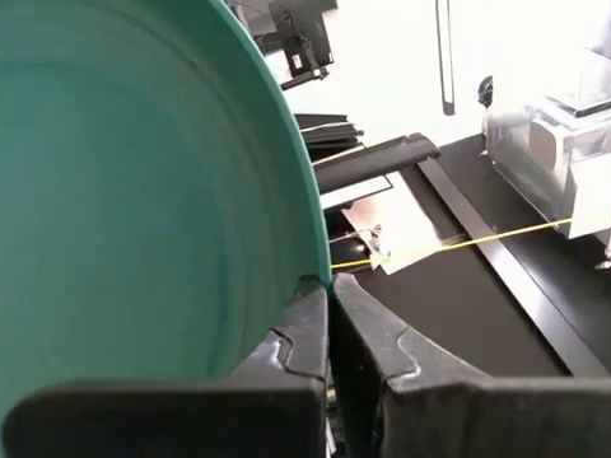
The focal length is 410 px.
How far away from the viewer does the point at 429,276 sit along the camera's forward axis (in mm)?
3467

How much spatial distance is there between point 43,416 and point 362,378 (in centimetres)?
4.9

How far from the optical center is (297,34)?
2717 millimetres

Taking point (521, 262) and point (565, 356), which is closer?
point (565, 356)

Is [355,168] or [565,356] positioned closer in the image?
[355,168]

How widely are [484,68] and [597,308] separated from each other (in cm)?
208.5

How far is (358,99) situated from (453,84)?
96.2 cm

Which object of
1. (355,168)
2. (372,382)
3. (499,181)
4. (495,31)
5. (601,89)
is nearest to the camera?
(372,382)

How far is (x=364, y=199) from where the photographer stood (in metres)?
4.04

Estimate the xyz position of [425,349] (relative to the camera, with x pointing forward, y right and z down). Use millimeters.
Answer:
(67, 19, 19)

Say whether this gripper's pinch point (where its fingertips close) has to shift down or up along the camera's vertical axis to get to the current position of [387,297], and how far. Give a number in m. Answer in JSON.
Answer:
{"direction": "down", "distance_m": 0.536}

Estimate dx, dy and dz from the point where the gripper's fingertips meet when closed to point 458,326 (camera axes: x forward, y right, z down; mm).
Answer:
(3026, 1128, 704)

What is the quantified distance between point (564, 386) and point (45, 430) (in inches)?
1.70

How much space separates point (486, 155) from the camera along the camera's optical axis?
414.8cm

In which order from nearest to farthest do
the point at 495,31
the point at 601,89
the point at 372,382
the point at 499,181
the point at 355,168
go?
the point at 372,382 → the point at 355,168 → the point at 601,89 → the point at 495,31 → the point at 499,181

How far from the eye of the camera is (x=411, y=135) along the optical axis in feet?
6.07

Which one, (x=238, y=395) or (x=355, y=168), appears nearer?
(x=238, y=395)

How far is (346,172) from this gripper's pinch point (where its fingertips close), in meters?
1.74

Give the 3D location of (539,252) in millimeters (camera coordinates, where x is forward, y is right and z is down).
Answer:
(3378, 1843, 186)

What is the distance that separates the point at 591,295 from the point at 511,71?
5.762 ft

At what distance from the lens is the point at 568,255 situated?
330.8 centimetres

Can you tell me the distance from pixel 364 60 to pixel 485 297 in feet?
7.54

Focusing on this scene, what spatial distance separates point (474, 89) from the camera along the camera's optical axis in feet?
12.43

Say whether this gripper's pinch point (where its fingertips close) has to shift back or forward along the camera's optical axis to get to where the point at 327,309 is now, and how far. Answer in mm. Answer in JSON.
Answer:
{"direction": "back", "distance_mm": 22}

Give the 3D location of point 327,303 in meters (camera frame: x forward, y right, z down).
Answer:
(0.090, 0.005, 0.016)

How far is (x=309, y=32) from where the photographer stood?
2731mm

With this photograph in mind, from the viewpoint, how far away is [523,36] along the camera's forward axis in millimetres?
2940
